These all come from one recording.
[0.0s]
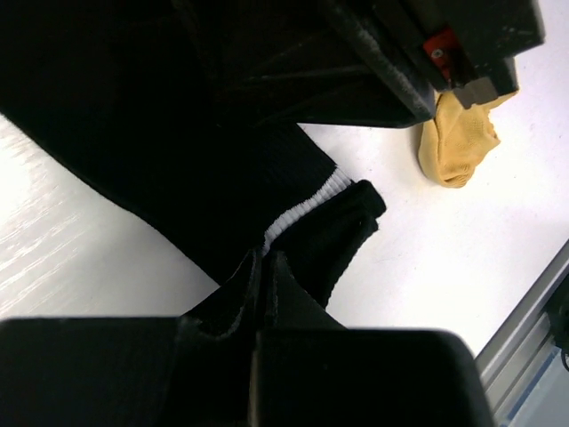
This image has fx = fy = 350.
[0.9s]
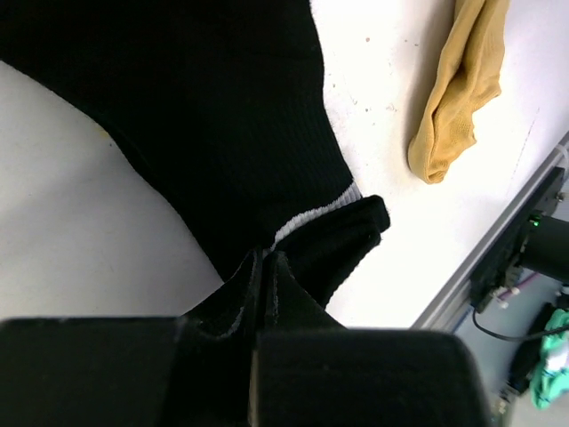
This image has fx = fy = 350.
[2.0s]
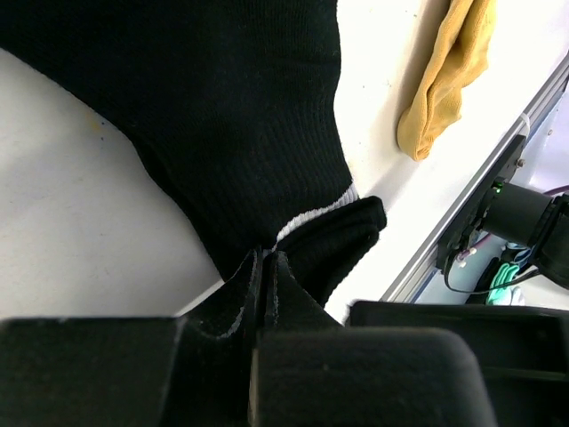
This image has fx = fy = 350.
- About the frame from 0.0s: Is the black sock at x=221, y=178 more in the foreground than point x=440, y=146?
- yes
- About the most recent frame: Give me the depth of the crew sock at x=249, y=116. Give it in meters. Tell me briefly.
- It's roughly 0.116 m from the lens.
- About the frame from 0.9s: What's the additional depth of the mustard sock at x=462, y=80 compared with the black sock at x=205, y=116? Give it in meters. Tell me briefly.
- Around 0.070 m deeper.
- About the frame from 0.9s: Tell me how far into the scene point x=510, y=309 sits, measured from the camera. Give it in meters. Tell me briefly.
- The camera is 0.506 m from point x=510, y=309.
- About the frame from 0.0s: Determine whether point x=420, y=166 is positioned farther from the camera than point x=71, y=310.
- yes
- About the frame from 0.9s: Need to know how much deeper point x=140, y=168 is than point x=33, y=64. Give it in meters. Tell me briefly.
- The gap is 0.027 m.
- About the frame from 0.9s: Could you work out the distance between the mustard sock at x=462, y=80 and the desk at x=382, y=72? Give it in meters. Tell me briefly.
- It comes to 0.048 m.
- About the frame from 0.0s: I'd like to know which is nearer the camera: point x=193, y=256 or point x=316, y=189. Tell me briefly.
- Point x=193, y=256 is in front.
